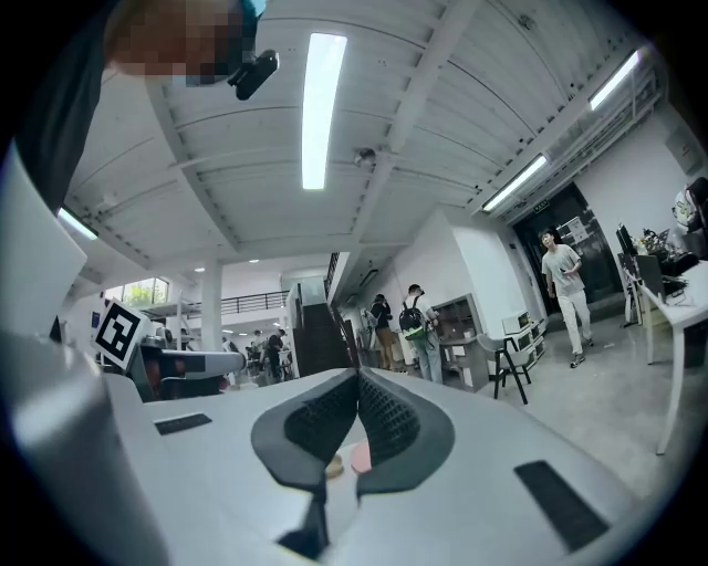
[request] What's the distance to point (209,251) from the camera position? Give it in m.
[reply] 2.36
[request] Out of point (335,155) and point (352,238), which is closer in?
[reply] point (335,155)
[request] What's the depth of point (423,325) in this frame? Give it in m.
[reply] 2.29
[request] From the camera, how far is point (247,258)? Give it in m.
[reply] 2.62
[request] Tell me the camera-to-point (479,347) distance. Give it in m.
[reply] 1.99
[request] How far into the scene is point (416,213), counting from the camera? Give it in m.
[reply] 2.86
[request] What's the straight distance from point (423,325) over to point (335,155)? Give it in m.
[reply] 2.45
